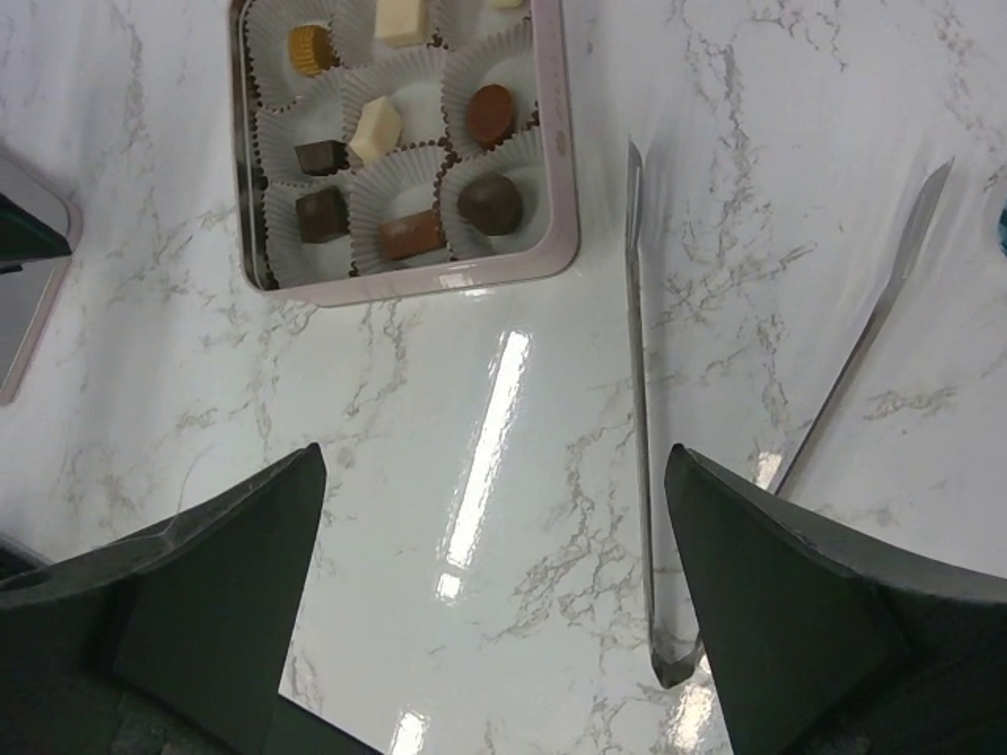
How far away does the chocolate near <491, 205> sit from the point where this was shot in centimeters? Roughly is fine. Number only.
32
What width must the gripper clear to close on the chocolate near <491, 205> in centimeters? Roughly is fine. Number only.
3
